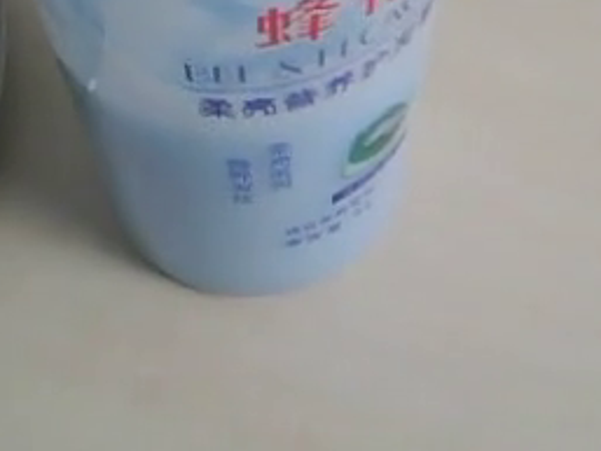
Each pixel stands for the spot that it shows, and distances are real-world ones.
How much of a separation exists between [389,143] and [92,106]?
0.234ft

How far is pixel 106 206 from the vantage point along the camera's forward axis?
0.34 meters

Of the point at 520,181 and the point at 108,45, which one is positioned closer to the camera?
the point at 108,45

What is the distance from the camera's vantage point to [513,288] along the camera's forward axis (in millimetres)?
328

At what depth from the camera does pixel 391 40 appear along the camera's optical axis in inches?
8.76

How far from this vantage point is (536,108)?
34.8 cm

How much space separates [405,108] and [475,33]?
0.335 ft

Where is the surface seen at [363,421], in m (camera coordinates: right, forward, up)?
(0.017, 0.315, -0.051)

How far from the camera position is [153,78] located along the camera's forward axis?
8.54 inches

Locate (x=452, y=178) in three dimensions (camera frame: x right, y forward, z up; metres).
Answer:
(0.045, 0.340, 0.014)

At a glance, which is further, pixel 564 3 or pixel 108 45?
pixel 564 3

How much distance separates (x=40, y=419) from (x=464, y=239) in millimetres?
126

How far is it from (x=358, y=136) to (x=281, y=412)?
96mm

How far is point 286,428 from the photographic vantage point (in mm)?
315

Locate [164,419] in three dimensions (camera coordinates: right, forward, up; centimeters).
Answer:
(-3.6, 31.6, -5.1)

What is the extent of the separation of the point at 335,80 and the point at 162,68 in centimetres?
3.4

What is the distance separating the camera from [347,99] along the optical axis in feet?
0.76

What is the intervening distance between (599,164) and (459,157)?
41 millimetres

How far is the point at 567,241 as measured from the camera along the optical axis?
332 millimetres

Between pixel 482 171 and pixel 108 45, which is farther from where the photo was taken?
pixel 482 171

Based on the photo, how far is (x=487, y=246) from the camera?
1.091 ft
